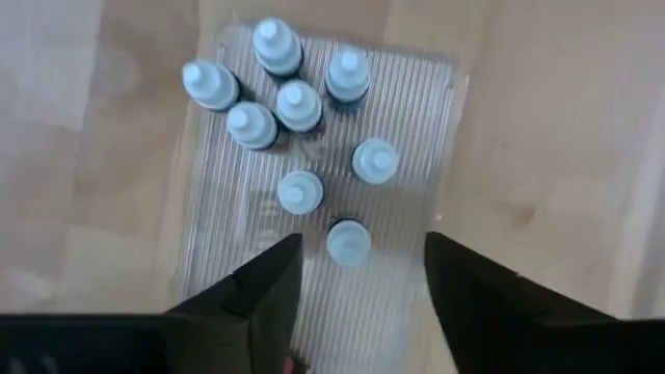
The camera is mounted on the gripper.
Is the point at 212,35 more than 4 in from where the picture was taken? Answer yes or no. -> Yes
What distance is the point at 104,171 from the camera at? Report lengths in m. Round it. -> 0.17 m
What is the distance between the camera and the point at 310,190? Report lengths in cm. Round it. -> 13 cm
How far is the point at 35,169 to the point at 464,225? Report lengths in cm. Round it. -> 22 cm
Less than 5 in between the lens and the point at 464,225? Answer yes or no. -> No
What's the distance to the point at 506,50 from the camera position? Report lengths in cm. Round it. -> 16 cm
